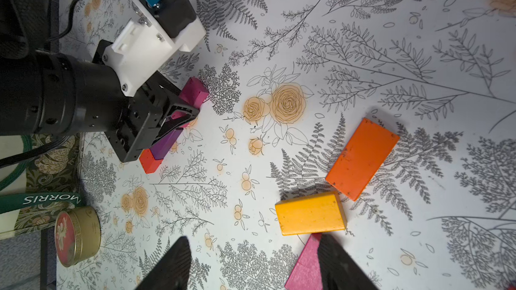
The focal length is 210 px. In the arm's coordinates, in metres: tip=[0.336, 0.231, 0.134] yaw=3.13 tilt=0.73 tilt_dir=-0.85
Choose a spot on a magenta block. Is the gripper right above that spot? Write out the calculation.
Magenta block: pixel (304, 287)
Where the gripper would land: (314, 196)
Gap right in the image ≈ -0.010 m
Gap up in the image ≈ -0.079 m
Image right, in the arm's axes = (cos(yaw), sin(yaw)) = (cos(3.13), sin(3.13)) = (-1.000, 0.012)
Image up, in the arm's axes = (-sin(yaw), cos(yaw)) = (-0.012, -1.000)
Move = gap right * image right + gap up * image up = -0.010 * (-1.000, 0.012) + (-0.079) * (-0.012, -1.000) = (0.011, 0.079) m
New position = tip + move = (0.336, 0.231) + (0.011, 0.079) = (0.347, 0.310) m
Length of the move = sqrt(0.011^2 + 0.079^2) = 0.080 m
Lined up (within 0.02 m)? 0.080 >= 0.02, so no
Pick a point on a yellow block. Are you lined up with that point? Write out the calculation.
Yellow block: pixel (308, 214)
Where the gripper would land: (314, 196)
Gap right in the image ≈ -0.006 m
Gap up in the image ≈ -0.016 m
Image right, in the arm's axes = (cos(yaw), sin(yaw)) = (cos(3.13), sin(3.13)) = (-1.000, 0.012)
Image up, in the arm's axes = (-sin(yaw), cos(yaw)) = (-0.012, -1.000)
Move = gap right * image right + gap up * image up = -0.006 * (-1.000, 0.012) + (-0.016) * (-0.012, -1.000) = (0.006, 0.016) m
New position = tip + move = (0.336, 0.231) + (0.006, 0.016) = (0.342, 0.247) m
Length of the move = sqrt(0.006^2 + 0.016^2) = 0.017 m
Lined up (within 0.02 m)? 0.017 < 0.02, so yes
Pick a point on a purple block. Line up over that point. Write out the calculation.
Purple block: pixel (161, 153)
Where the gripper would land: (314, 196)
Gap right in the image ≈ -0.220 m
Gap up in the image ≈ 0.028 m
Image right, in the arm's axes = (cos(yaw), sin(yaw)) = (cos(3.13), sin(3.13)) = (-1.000, 0.012)
Image up, in the arm's axes = (-sin(yaw), cos(yaw)) = (-0.012, -1.000)
Move = gap right * image right + gap up * image up = -0.220 * (-1.000, 0.012) + 0.028 * (-0.012, -1.000) = (0.220, -0.031) m
New position = tip + move = (0.336, 0.231) + (0.220, -0.031) = (0.556, 0.200) m
Length of the move = sqrt(0.220^2 + (-0.031)^2) = 0.222 m
Lined up before the move (within 0.02 m)? 0.222 >= 0.02, so no
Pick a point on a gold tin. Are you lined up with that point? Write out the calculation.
Gold tin: pixel (77, 232)
Where the gripper would land: (314, 196)
Gap right in the image ≈ -0.420 m
Gap up in the image ≈ -0.111 m
Image right, in the arm's axes = (cos(yaw), sin(yaw)) = (cos(3.13), sin(3.13)) = (-1.000, 0.012)
Image up, in the arm's axes = (-sin(yaw), cos(yaw)) = (-0.012, -1.000)
Move = gap right * image right + gap up * image up = -0.420 * (-1.000, 0.012) + (-0.111) * (-0.012, -1.000) = (0.421, 0.106) m
New position = tip + move = (0.336, 0.231) + (0.421, 0.106) = (0.757, 0.337) m
Length of the move = sqrt(0.421^2 + 0.106^2) = 0.434 m
Lined up (within 0.02 m)? 0.434 >= 0.02, so no
